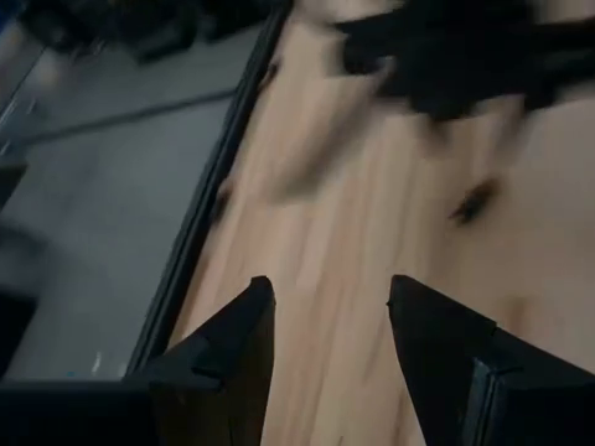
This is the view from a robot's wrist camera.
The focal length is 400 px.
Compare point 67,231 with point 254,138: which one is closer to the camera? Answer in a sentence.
Of the two, point 67,231 and point 254,138, the one nearest the camera is point 254,138.
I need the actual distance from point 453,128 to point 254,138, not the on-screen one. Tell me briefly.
Straight-line distance, point 453,128 to point 254,138: 0.24 metres.
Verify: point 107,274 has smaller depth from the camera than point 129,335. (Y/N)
N
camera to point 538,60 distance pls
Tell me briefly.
Judging by eye, point 538,60 is 0.20 metres from the camera.
